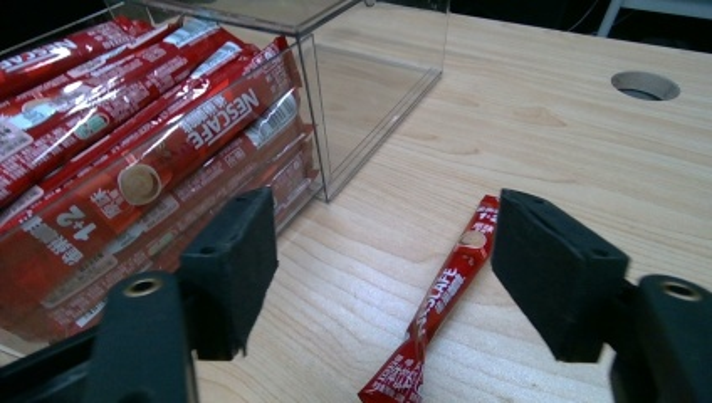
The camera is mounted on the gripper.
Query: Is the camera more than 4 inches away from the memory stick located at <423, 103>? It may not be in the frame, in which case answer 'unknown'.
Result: unknown
Query: Where in the image can you see a loose red coffee stick? It may not be in the frame, in which case answer 'unknown'.
Result: <442, 296>
Query: Guess how far pixel <358, 296> is from the lens. Measure in inches.
Result: Approximately 7.5 inches
Query: please estimate depth for pixel <585, 204>
Measure in inches.
Result: Approximately 8.8 inches
